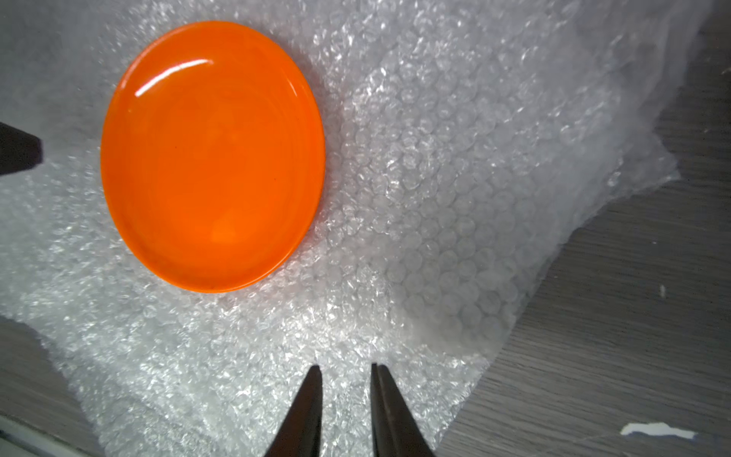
what in-plane offset gets the end effector aligned with the small white scrap at (x=658, y=430) in the wrist cam view
A. 0.158 metres right, then 0.060 metres down
B. 0.158 metres left, then 0.060 metres up
C. 0.158 metres right, then 0.060 metres up
D. 0.158 metres left, then 0.060 metres down
=> A
How far in front of the tool tip does the small white scrap at (x=658, y=430) sit along the gripper's axis, ignoring sideways offset?
=> 0.015 metres
